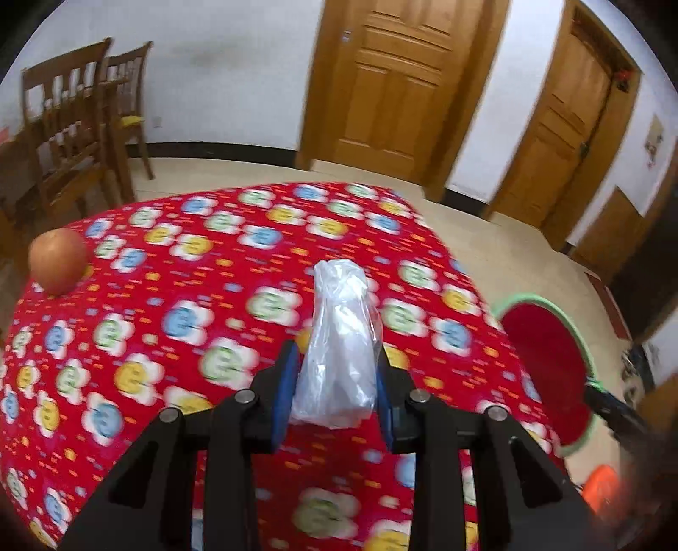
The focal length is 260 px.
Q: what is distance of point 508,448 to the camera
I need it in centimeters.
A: Roughly 5 cm.
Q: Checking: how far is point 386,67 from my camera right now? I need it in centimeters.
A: About 117 cm from the camera.
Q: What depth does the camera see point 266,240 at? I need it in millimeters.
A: Approximately 251 mm.
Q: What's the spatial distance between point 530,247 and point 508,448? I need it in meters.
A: Best guess: 2.12 m.
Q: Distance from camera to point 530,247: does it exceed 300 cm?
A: No
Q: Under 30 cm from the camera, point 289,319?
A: Yes
